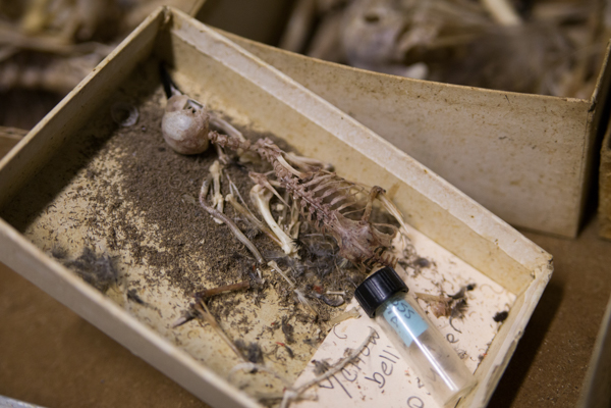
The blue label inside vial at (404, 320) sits 0.188m from the camera.
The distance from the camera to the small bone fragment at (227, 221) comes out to 0.202m.
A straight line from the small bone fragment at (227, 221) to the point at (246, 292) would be 0.024m long.
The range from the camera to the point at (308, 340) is 0.191m.
